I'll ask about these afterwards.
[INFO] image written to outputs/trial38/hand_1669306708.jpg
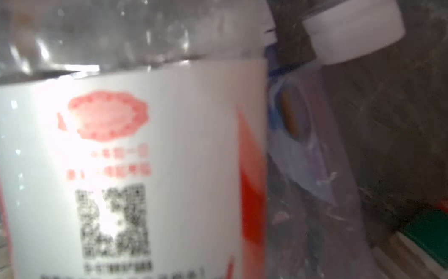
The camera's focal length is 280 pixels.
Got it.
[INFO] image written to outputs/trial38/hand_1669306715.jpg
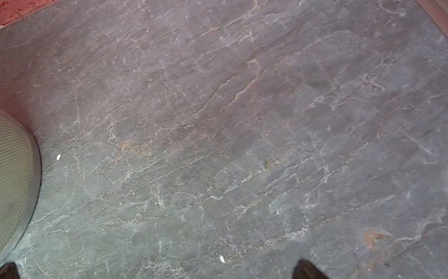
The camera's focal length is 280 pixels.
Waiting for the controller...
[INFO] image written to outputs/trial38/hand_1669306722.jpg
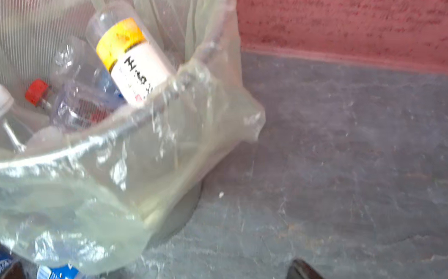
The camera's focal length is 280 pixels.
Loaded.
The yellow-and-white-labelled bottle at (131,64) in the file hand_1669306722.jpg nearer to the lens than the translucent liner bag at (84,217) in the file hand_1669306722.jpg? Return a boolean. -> false
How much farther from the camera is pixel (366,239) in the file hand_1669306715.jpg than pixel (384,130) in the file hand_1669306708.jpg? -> 11.0 cm
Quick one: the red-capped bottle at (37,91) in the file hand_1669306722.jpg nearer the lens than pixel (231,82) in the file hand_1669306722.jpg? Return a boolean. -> false
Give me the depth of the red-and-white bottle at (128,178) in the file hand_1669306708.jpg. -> ~4.4 cm
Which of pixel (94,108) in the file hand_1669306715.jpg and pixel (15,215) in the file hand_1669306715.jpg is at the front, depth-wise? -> pixel (15,215) in the file hand_1669306715.jpg
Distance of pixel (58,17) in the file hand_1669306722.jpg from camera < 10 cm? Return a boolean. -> false
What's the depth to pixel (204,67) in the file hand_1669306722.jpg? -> ~15.9 cm
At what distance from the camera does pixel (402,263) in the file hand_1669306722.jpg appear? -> ~40.1 cm
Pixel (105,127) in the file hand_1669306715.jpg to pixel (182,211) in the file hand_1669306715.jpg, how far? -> ~14.3 cm
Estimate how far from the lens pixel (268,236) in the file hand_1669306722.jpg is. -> ~40.1 cm
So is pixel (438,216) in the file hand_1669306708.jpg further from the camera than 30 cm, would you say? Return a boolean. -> false
